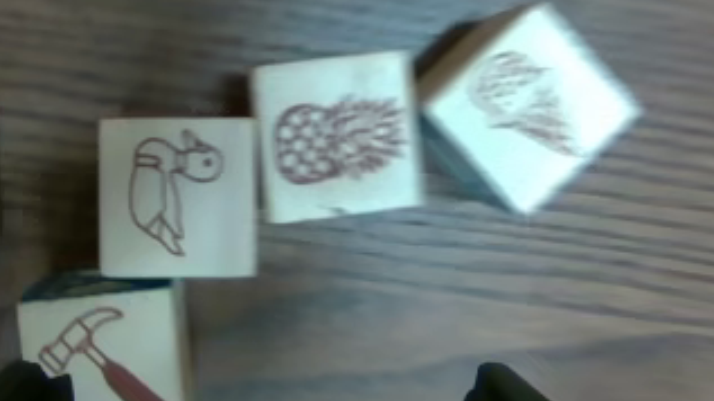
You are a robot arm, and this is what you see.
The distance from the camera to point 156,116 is 6.3 inches.
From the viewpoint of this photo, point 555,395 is 7.2 inches away.
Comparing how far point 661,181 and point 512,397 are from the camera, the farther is point 661,181.
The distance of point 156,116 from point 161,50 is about 0.6 inches.
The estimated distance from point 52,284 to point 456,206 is 3.6 inches.
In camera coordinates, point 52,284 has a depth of 5.8 inches.
